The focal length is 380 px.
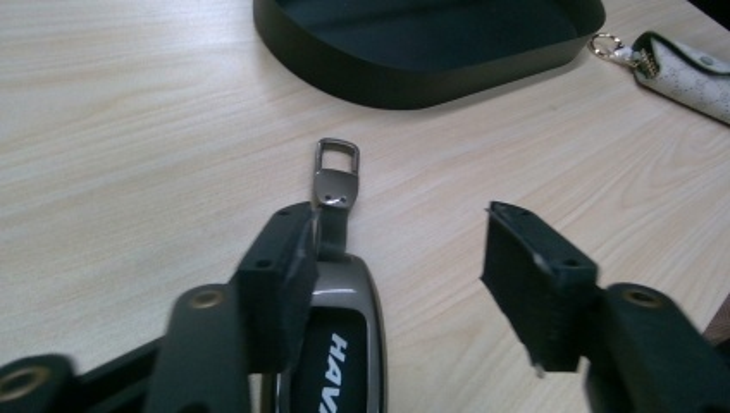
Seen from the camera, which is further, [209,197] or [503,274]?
[209,197]

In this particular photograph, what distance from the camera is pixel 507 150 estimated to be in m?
0.227

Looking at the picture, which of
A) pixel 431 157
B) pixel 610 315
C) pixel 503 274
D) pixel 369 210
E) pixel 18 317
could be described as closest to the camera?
pixel 610 315

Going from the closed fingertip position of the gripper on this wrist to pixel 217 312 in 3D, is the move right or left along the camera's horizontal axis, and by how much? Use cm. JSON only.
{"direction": "left", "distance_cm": 3.5}

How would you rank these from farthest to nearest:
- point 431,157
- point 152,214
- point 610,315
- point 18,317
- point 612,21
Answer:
point 612,21 > point 431,157 > point 152,214 > point 18,317 > point 610,315

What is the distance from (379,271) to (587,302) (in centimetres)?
10.1

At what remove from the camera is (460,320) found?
161 mm

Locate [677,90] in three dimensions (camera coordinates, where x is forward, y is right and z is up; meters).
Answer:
(0.305, 0.257, 0.096)

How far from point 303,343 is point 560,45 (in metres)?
0.262

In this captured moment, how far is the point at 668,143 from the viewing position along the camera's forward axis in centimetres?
28.2

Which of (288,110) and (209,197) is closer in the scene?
(209,197)

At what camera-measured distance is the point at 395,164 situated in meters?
0.197

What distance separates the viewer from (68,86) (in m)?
0.167

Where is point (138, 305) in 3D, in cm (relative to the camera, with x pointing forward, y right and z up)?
(13.1, -8.0, -3.5)

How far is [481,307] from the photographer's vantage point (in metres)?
0.168

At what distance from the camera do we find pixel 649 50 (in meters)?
0.315

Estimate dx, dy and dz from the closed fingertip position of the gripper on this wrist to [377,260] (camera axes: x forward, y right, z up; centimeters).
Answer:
(5.2, -0.4, -1.6)

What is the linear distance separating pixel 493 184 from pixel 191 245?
155 millimetres

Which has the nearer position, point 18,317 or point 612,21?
point 18,317

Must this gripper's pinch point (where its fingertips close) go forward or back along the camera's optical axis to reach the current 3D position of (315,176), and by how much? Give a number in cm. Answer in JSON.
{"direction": "forward", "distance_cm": 5.6}

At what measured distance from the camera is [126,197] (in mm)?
149

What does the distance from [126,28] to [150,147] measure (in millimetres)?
80

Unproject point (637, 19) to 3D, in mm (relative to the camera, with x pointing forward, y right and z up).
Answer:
(394, 290, 199)

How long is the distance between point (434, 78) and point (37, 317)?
7.80 inches

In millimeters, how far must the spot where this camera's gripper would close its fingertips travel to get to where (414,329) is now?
60

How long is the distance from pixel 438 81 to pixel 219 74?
11.8 centimetres

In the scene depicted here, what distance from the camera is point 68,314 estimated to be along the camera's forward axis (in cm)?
12.4
